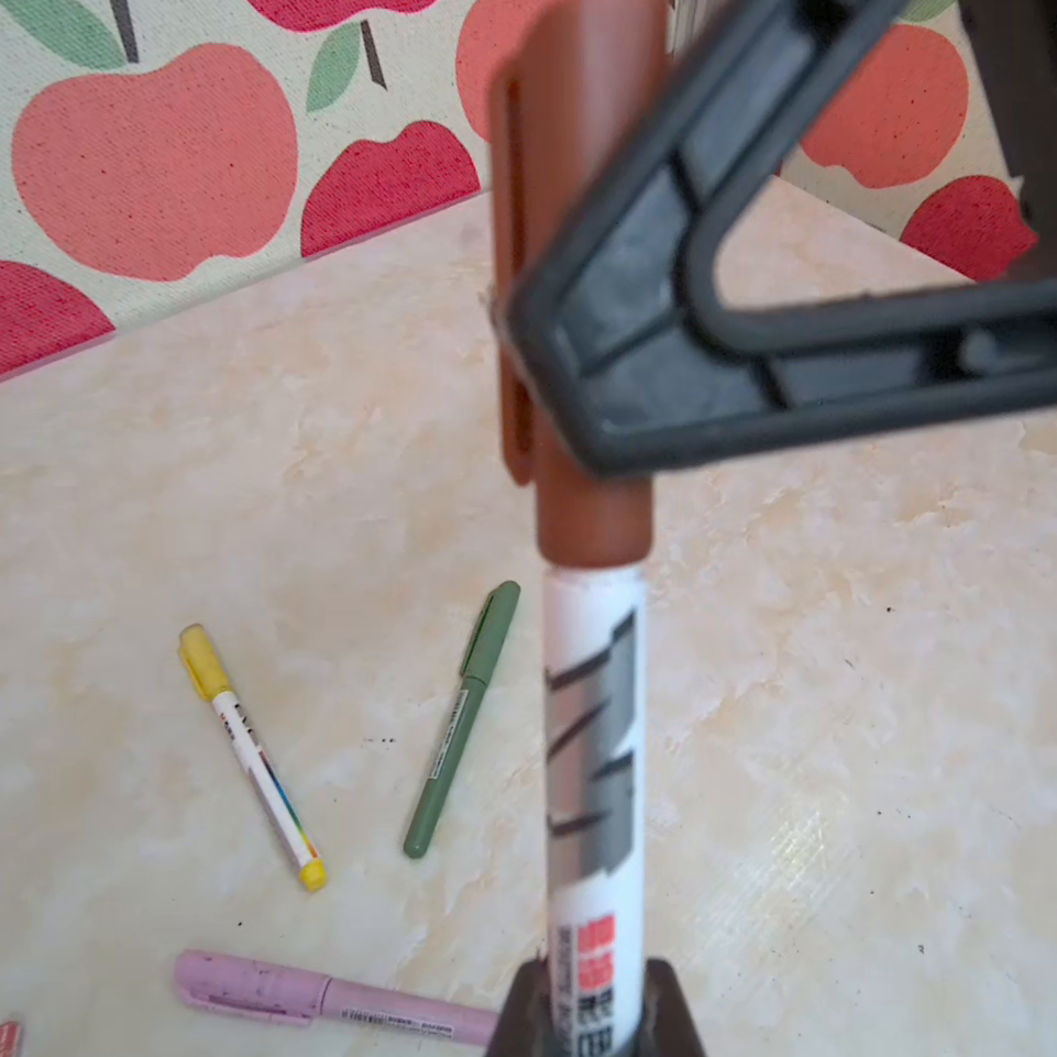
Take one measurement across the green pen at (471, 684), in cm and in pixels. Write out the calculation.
True size ≈ 13.7 cm
Endpoints: (410, 857), (508, 581)
Size in pixels = √((508 - 410)² + (857 - 581)²) = 293 px
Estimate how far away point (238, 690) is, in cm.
35.9
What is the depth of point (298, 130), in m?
0.561
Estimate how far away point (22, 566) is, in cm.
39.1
